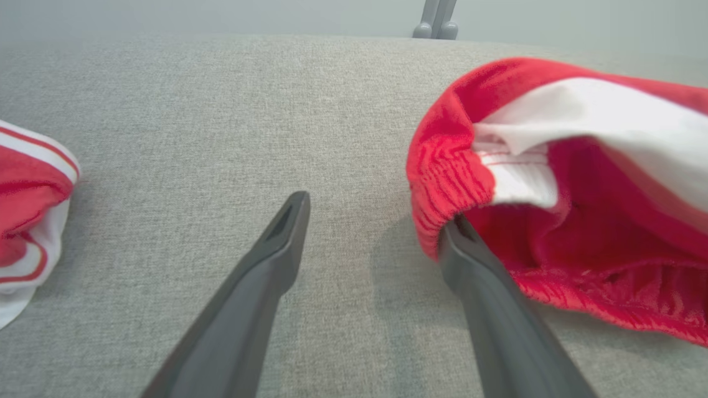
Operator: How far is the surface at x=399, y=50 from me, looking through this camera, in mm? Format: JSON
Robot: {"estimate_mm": 253}
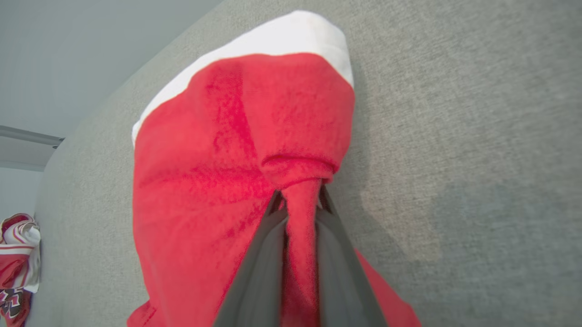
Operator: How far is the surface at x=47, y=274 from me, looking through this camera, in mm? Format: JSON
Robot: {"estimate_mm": 317}
